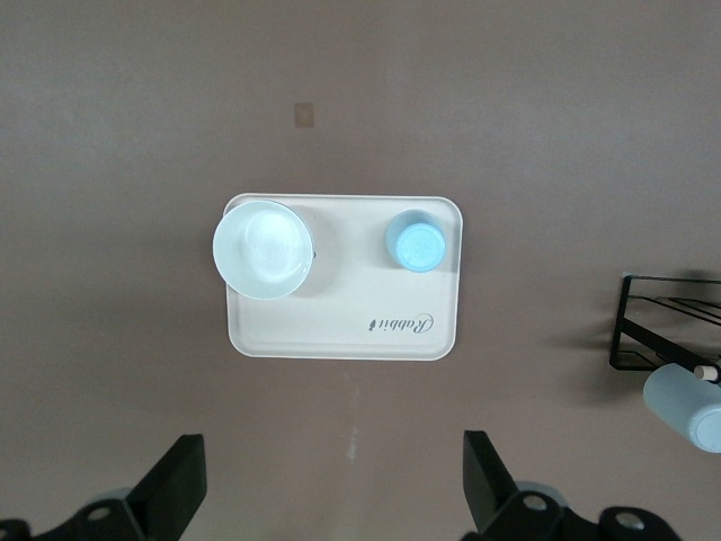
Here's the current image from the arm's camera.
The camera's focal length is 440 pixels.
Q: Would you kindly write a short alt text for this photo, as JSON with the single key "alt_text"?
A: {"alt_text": "Overhead view of a white tray with a pale bowl and a light blue cup on it, with a black rack to the right and dark gripper parts at the bottom edge."}
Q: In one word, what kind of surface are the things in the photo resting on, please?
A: Tabletop
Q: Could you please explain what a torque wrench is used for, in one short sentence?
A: It tightens nuts and bolts to a set torque.
Q: Not the pixel distance, the real one: how far is the white bowl at x=263, y=249 from the spot at x=239, y=246, in meters?
A: 0.030
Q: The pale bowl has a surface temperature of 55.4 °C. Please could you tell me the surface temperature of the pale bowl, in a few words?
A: 55.4 °C
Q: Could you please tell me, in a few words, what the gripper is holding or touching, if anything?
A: Nothing at all
